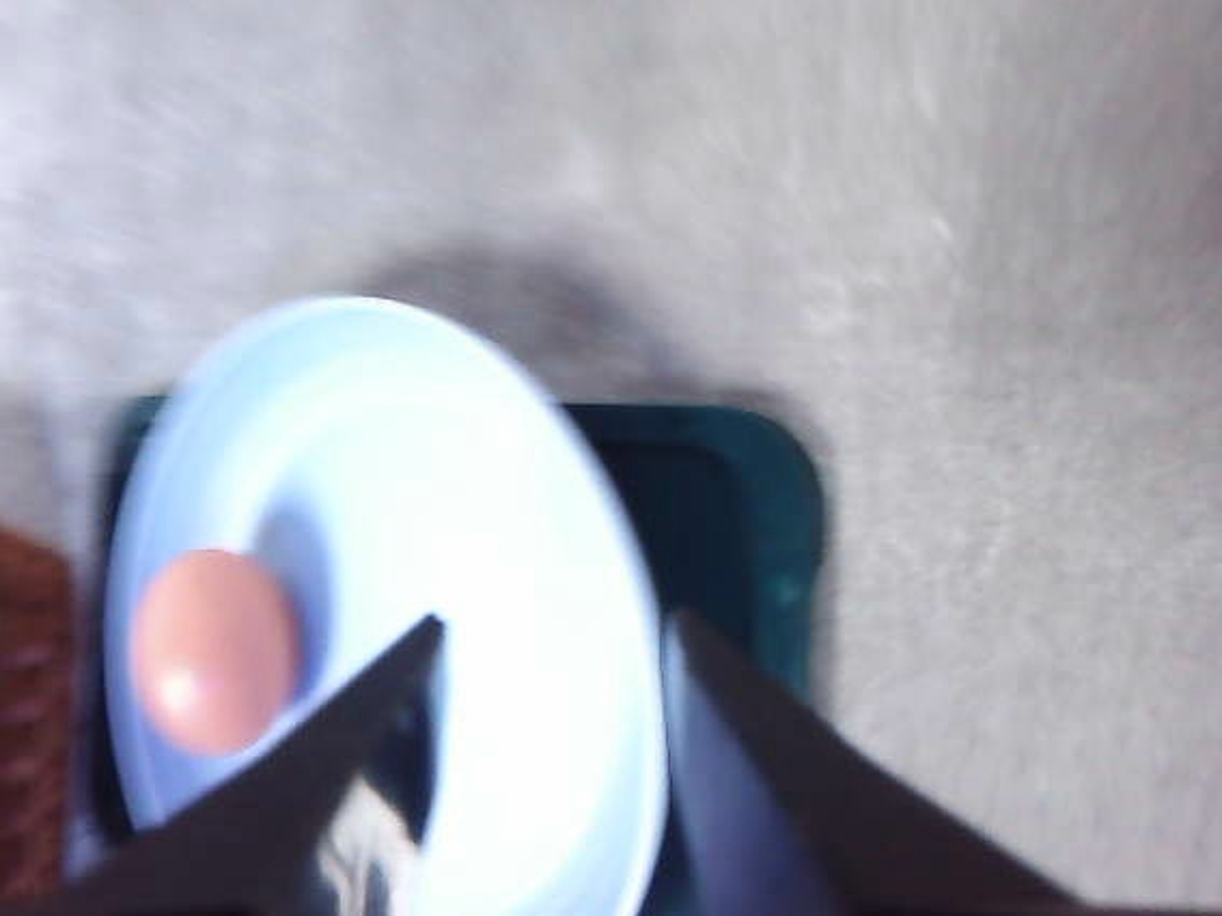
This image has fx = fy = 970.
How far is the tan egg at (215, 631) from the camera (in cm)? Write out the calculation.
True size ≈ 5.8 cm
Opposite edges: (215, 550), (215, 753)
Apparent size = 753 − 550 = 203 px
Distance from the camera = focal length × true size / apparent size = 970 × 5.8 / 203 = 27.7 cm
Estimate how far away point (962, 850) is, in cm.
7.2
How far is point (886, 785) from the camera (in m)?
0.081
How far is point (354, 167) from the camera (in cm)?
30.3
